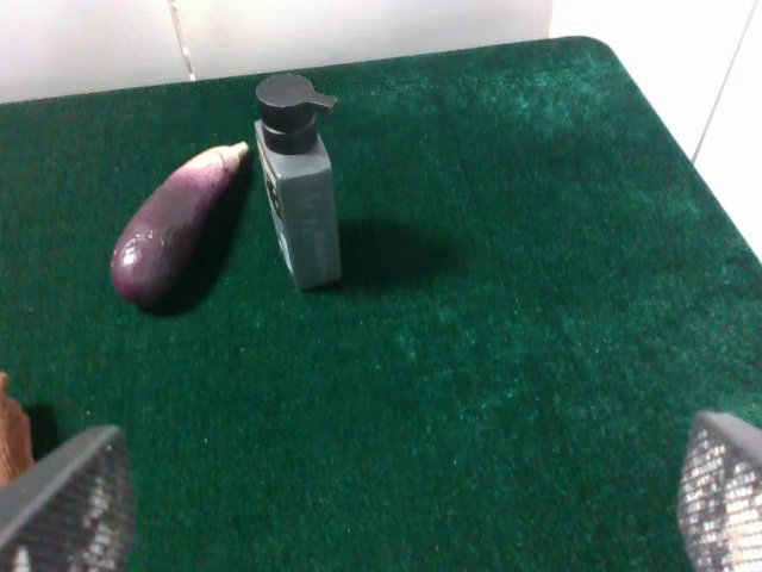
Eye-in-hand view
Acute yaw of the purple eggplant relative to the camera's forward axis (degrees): 19 degrees
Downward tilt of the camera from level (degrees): 50 degrees
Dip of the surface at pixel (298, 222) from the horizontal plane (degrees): 88 degrees
